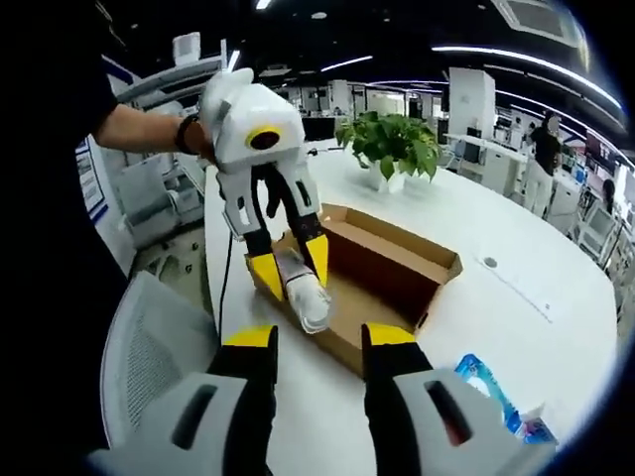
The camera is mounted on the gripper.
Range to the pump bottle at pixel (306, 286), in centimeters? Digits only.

15.6

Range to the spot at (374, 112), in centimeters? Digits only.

60.7

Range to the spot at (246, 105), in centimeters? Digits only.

11.9

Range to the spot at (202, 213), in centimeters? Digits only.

223.2

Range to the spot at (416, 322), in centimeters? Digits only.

29.7

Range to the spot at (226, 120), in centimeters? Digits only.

12.0

